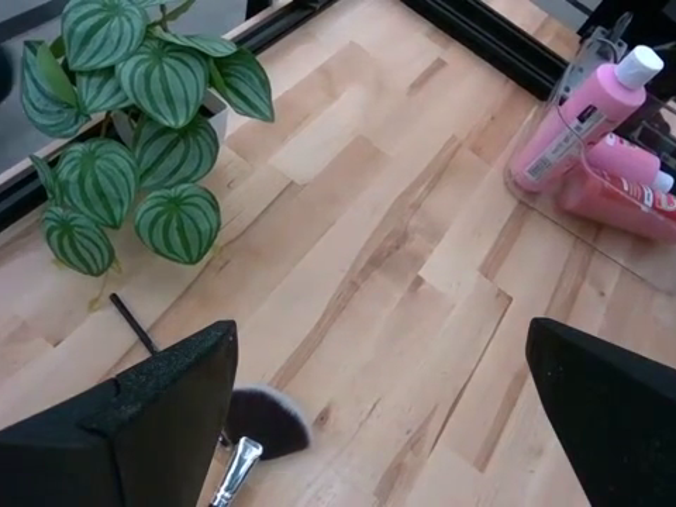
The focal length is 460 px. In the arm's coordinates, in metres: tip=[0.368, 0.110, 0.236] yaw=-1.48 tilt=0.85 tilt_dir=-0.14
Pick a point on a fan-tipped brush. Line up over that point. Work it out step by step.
Fan-tipped brush: pixel (261, 426)
Where the gripper would land: (272, 439)
Offset right in the image ≈ -0.009 m
Offset up in the image ≈ 0.008 m
Image right, in the arm's axes = (cos(yaw), sin(yaw)) = (cos(-1.48), sin(-1.48)) = (0.091, -0.996)
Image up, in the arm's axes = (-sin(yaw), cos(yaw)) = (0.996, 0.091)
Move = offset right · image right + offset up · image up = -0.009 · (0.091, -0.996) + 0.008 · (0.996, 0.091) = (0.007, 0.010) m
New position = tip + move = (0.368, 0.110) + (0.007, 0.010) = (0.375, 0.120) m
Length of the move = √(0.007² + 0.010²) = 0.012 m
Lined up before the move (within 0.02 m)? 0.012 < 0.02, so yes
